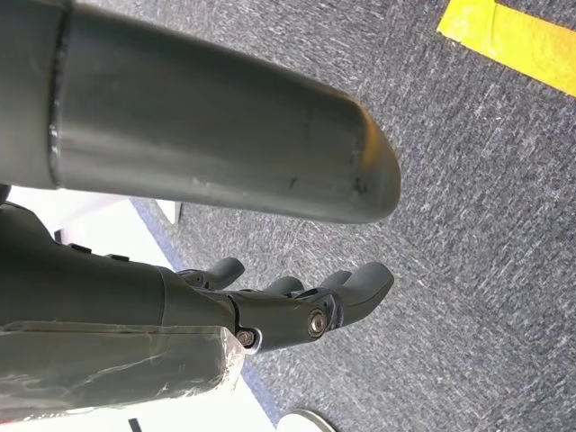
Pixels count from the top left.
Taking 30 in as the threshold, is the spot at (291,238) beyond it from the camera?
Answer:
yep
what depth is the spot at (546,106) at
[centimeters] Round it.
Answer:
47 cm
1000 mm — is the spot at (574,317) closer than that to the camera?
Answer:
yep
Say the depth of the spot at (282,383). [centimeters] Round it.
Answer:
107 cm
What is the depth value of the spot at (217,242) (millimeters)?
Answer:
1160 mm
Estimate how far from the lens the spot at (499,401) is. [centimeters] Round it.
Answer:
60 cm
